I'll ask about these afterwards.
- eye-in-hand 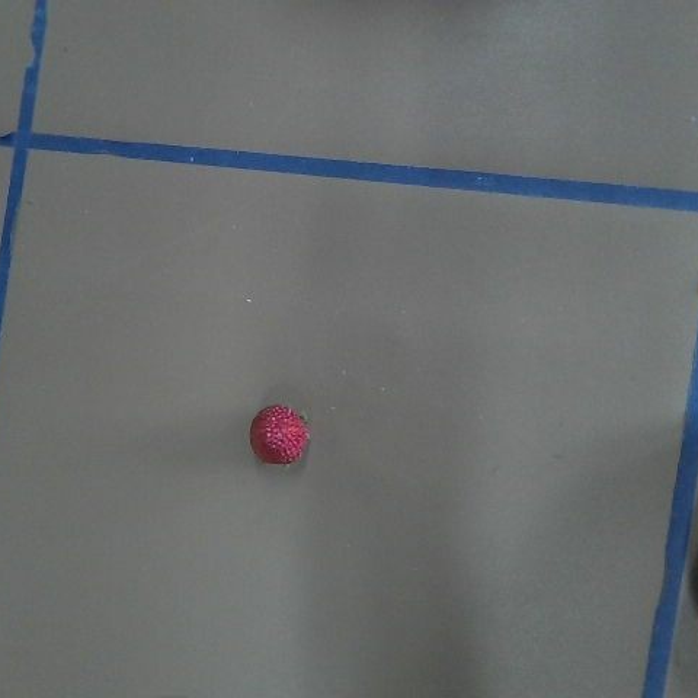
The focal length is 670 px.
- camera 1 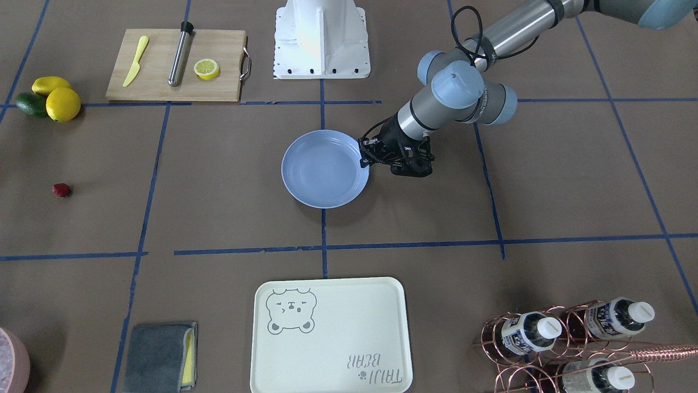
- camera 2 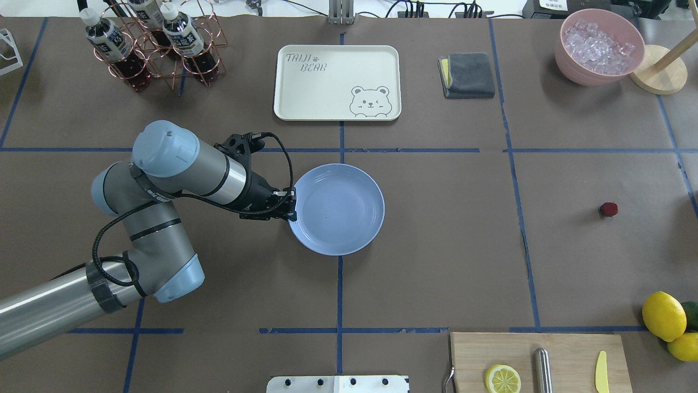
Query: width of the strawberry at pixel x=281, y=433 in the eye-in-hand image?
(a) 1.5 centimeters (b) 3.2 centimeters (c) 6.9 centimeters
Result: (b) 3.2 centimeters
